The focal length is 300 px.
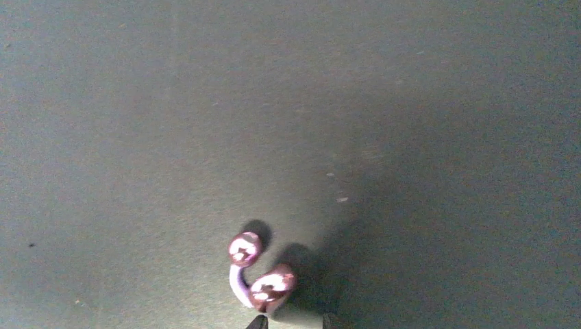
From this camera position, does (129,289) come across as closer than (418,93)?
No

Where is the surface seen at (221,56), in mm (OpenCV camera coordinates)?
(-27, -44, 121)

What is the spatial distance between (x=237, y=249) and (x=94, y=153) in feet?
0.278

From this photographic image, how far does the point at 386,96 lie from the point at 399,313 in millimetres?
76

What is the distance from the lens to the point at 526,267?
9.3 centimetres

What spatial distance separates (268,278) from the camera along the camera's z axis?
0.112 metres

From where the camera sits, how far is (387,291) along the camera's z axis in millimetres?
104

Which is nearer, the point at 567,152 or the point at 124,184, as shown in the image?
the point at 567,152

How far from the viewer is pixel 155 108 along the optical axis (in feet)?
0.425

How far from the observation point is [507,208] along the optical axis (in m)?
0.094

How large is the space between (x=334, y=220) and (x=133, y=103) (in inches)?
4.00

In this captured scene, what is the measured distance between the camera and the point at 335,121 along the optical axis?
4.27 inches

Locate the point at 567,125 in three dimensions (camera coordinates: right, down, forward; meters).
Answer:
(0.085, -0.012, 0.089)

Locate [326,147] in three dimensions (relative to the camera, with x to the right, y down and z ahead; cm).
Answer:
(1.4, -0.7, 10.9)

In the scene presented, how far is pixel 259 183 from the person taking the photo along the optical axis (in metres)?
0.117

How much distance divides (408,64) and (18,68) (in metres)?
0.188

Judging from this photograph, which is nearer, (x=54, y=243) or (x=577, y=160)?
(x=577, y=160)

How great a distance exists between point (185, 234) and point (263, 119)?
59 millimetres

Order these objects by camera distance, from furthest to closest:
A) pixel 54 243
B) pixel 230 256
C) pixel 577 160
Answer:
pixel 54 243 → pixel 230 256 → pixel 577 160

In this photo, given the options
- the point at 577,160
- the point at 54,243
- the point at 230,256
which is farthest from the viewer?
the point at 54,243

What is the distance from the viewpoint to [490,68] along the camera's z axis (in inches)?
3.73

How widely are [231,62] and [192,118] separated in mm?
29

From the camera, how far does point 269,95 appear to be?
115 millimetres
